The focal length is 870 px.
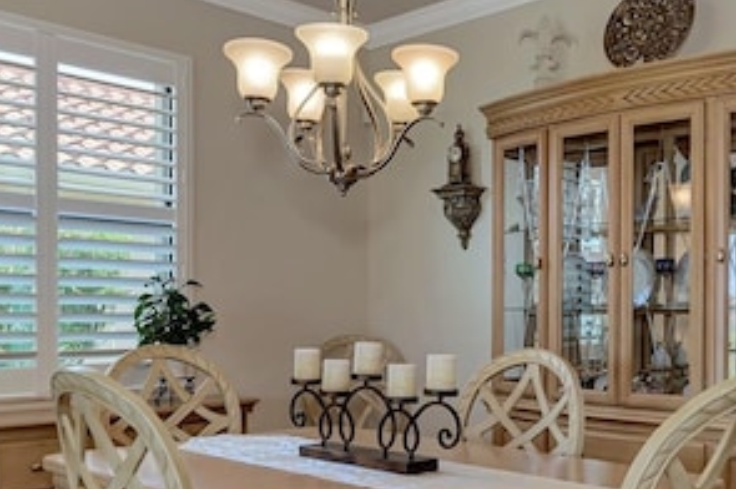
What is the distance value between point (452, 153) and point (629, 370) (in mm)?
1565

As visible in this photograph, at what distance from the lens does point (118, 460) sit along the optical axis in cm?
188

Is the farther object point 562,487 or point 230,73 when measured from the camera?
point 230,73

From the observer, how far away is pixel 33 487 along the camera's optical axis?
3313mm

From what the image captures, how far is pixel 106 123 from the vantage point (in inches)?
157

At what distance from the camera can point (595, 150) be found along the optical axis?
350 cm

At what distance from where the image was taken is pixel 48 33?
12.7ft

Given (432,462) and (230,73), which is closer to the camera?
(432,462)

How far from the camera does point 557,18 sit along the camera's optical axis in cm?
402

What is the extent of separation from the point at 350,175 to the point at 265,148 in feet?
6.83

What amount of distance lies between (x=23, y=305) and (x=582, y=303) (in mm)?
2265

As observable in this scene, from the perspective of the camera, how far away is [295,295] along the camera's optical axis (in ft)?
15.0

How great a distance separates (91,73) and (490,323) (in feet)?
6.88

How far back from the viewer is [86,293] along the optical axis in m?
3.89

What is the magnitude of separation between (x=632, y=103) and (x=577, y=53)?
695 millimetres

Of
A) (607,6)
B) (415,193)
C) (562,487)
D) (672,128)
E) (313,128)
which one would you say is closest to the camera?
(562,487)

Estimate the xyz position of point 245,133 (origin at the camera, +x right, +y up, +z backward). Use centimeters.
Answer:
(-58, 53, -444)

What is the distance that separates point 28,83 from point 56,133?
214mm

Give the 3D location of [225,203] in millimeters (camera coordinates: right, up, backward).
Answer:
(-666, 189, -4357)

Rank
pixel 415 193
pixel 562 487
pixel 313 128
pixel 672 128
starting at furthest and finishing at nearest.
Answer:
pixel 415 193, pixel 672 128, pixel 313 128, pixel 562 487

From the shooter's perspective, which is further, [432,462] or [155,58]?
[155,58]

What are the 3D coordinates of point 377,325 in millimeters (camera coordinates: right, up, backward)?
(68, -455, -4843)

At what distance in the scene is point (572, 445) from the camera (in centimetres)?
257
